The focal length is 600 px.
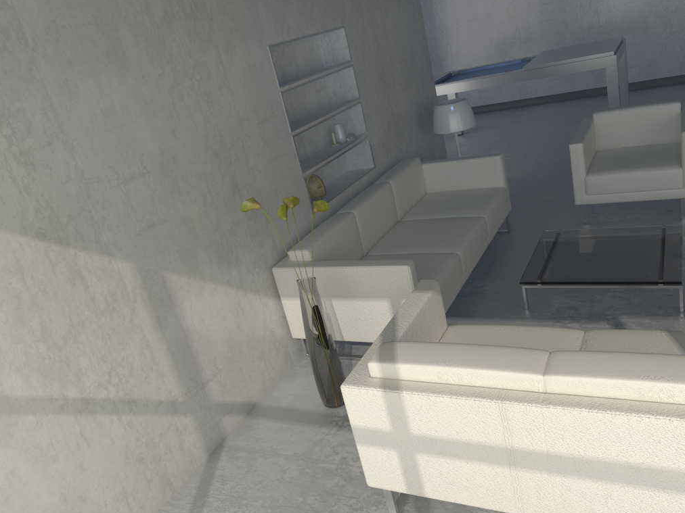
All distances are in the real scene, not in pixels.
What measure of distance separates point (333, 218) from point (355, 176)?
0.77 m

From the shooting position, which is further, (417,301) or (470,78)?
(470,78)

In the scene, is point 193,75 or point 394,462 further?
point 193,75

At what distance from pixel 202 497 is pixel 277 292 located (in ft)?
3.74

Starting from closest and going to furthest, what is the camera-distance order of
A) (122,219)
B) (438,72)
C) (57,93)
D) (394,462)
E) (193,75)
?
(394,462) → (57,93) → (122,219) → (193,75) → (438,72)

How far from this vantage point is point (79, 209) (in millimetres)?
2239

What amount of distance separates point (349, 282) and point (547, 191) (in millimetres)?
2770

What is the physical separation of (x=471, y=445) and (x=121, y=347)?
1403mm

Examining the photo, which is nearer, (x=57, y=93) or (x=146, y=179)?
(x=57, y=93)

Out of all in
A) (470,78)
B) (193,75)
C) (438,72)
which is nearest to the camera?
(193,75)

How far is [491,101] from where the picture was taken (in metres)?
8.82

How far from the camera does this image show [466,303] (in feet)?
11.7

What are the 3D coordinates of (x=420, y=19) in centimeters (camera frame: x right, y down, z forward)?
(67, -204, 517)

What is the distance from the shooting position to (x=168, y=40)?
2.64 m

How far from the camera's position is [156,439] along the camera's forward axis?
8.32 feet

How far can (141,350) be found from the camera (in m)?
2.47

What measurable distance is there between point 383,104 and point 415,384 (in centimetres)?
302

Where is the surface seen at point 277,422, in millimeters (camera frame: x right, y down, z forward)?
(-314, 806, 2919)

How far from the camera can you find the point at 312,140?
4.03m

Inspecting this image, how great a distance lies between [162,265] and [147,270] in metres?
0.08

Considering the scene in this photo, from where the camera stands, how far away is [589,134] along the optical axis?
14.1ft

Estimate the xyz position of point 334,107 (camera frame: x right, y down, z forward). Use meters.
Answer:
(-0.05, -0.99, 4.00)

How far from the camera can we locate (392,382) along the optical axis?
1.95 metres
